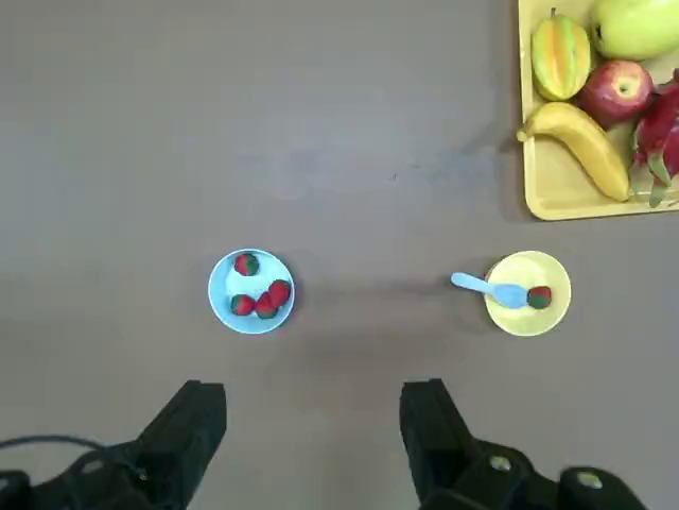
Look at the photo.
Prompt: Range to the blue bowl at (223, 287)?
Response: It's roughly 58.8 centimeters from the lens.

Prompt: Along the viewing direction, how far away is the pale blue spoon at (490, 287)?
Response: The pale blue spoon at (490, 287) sits about 56.2 centimeters away.

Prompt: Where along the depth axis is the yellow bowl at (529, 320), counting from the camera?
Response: About 58.1 centimeters from the camera.

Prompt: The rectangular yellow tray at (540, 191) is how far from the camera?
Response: That's 58.8 centimeters.

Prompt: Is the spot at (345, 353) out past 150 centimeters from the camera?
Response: No

